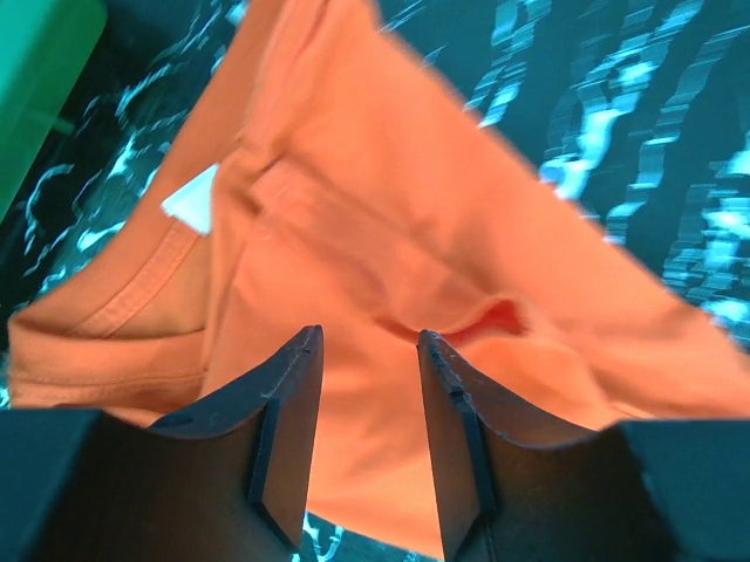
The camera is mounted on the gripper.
### Want the green bin near column 48, row 35 closer to the image centre? Push it from which side, left or right?
left

### Which way should the green bin near column 48, row 35 slide to reach the farther side edge of the photo, right or left?
right

